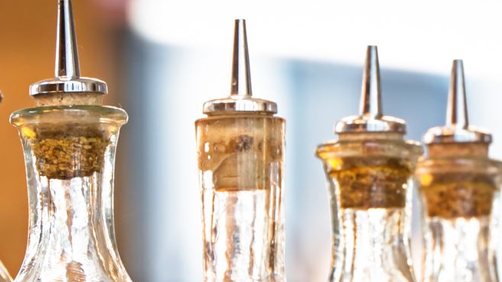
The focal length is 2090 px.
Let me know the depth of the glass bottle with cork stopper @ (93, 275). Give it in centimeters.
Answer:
It's about 74.1 cm away.
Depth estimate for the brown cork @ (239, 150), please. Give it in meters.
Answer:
The camera is 0.760 m from the brown cork @ (239, 150).
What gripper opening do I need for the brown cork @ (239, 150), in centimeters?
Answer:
2.7 cm
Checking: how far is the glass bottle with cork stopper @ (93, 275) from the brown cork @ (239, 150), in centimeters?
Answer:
They're about 7.0 cm apart.
